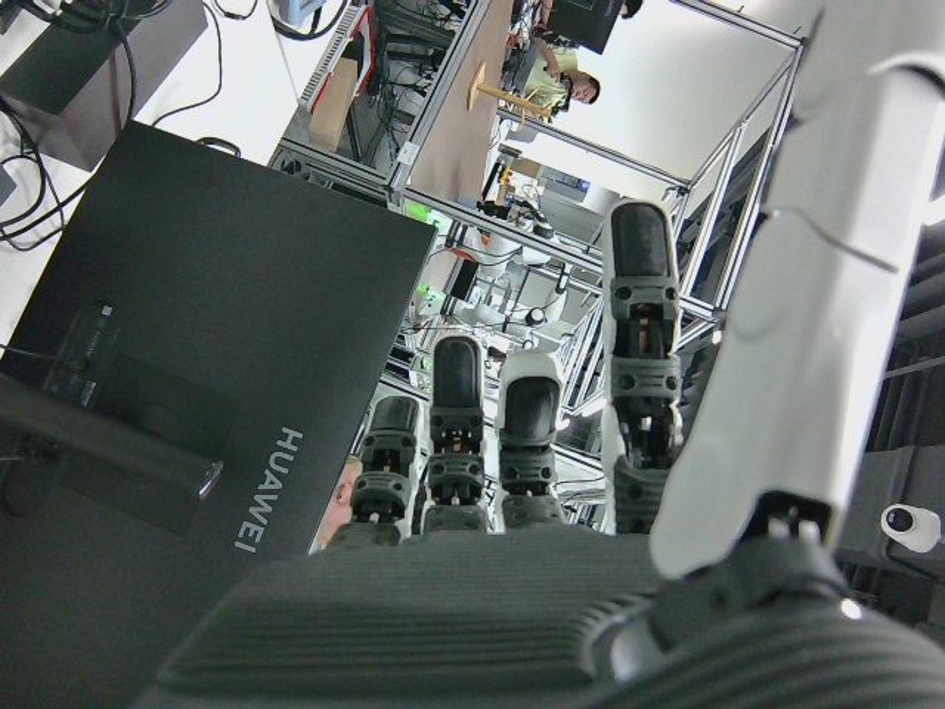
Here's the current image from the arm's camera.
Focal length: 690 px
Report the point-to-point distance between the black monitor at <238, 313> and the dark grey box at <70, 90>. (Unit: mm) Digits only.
253

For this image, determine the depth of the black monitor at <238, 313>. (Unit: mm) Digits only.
599

